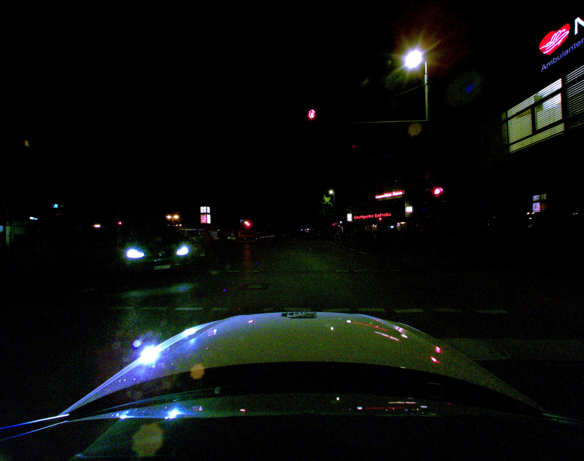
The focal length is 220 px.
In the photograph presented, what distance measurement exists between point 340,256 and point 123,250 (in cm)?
2194

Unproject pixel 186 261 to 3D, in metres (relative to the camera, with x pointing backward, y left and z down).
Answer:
(-8.32, 4.17, 1.21)

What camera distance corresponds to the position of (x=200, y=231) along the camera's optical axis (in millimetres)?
56174

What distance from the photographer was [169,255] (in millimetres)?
7862

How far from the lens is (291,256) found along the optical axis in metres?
12.9

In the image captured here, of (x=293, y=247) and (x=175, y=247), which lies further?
(x=293, y=247)

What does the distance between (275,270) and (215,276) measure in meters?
2.21

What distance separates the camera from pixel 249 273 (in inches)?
318

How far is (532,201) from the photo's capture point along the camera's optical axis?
13.5 m

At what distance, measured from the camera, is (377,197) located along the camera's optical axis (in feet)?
119

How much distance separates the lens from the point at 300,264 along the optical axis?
990 cm

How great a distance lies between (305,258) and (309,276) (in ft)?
15.3

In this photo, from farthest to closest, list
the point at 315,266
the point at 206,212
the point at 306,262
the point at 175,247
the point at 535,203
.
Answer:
the point at 206,212 → the point at 535,203 → the point at 306,262 → the point at 315,266 → the point at 175,247

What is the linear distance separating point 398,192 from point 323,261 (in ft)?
91.1

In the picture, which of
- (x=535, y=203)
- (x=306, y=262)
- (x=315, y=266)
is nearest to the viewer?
(x=315, y=266)

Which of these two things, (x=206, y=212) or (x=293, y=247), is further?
(x=206, y=212)

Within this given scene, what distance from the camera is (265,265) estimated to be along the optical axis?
393 inches

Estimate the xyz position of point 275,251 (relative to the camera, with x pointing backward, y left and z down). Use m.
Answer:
(-16.84, 1.55, 1.68)

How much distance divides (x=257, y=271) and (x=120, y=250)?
2105 centimetres

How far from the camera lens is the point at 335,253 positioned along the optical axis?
14.7 metres

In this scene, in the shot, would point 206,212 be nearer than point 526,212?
No

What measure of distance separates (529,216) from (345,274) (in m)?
14.4

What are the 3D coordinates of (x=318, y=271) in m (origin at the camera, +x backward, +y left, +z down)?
(-7.99, -0.81, 1.54)
